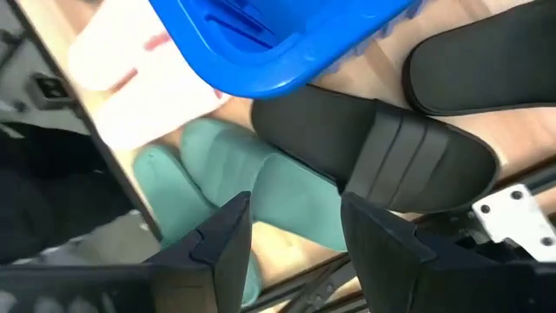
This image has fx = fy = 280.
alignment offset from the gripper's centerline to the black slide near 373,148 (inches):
right 3.3, down 1.3
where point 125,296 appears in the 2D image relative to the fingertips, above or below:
below
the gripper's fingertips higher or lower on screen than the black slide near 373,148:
lower
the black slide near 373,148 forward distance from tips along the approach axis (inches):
6.3
